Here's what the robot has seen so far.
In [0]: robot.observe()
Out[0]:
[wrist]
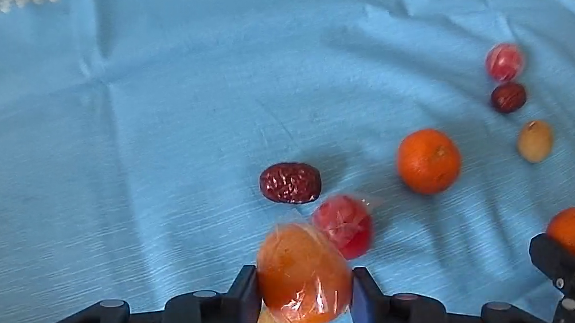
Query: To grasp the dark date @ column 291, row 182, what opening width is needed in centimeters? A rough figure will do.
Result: 2 cm
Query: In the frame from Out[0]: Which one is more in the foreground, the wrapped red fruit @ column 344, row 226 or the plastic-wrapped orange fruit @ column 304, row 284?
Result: the plastic-wrapped orange fruit
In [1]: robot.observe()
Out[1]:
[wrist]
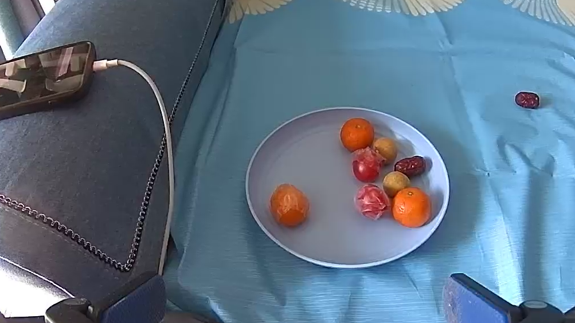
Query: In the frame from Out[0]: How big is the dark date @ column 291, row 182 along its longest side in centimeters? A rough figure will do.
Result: 3 cm
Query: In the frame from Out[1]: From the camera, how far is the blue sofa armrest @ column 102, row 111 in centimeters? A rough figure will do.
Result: 34 cm
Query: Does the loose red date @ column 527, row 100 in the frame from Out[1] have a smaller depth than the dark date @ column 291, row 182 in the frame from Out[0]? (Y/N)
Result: N
